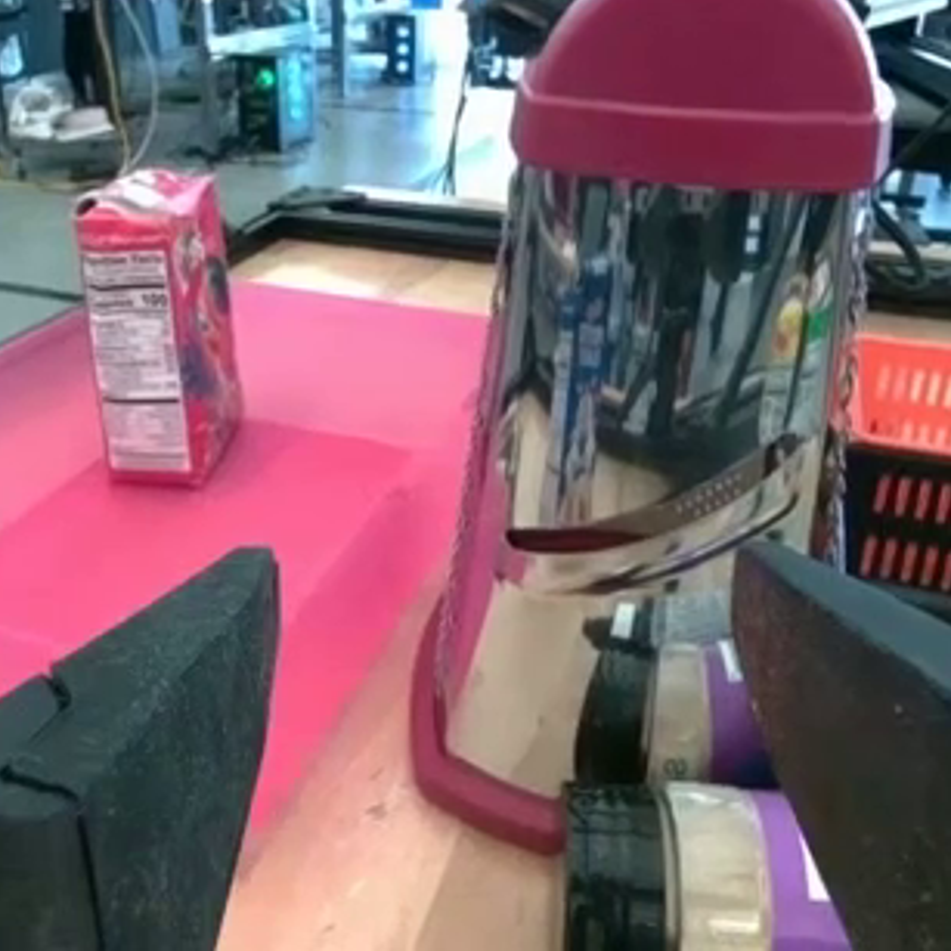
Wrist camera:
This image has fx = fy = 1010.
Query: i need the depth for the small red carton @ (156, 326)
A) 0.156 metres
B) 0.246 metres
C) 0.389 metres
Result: C) 0.389 metres
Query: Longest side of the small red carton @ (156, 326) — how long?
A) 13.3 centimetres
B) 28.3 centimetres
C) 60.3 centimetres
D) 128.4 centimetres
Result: A) 13.3 centimetres
